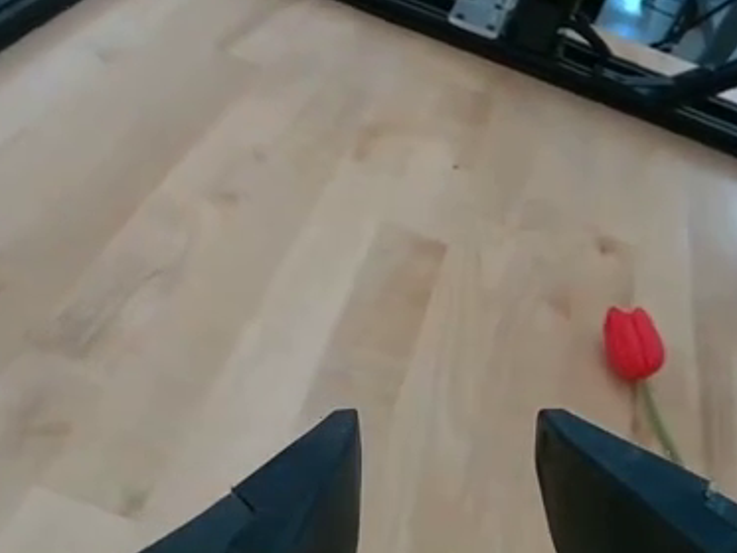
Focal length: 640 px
- If you counted objects on each side of the photo's vertical midline, which side's count, right or left, would include the green flower stem at (647, 392)?
= right
- Pushing it away from the image centre, which direction does the red tulip at (633, 340) go: left or right?
= right
- Suppose the image were accidentally flipped left-to-right. On which side of centre would the red tulip at (633, 340) then be, right or left?
= left
